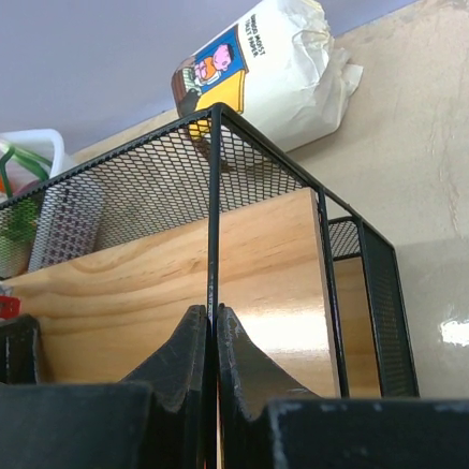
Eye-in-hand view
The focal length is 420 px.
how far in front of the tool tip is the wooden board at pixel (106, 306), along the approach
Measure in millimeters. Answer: 73 millimeters.
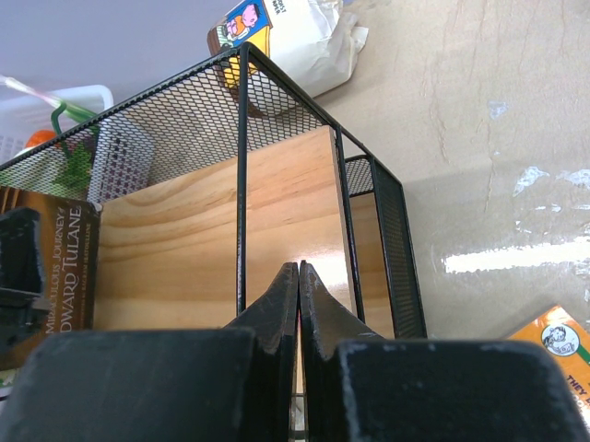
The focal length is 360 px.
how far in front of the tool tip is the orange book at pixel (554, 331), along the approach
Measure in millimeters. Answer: 29 millimeters.
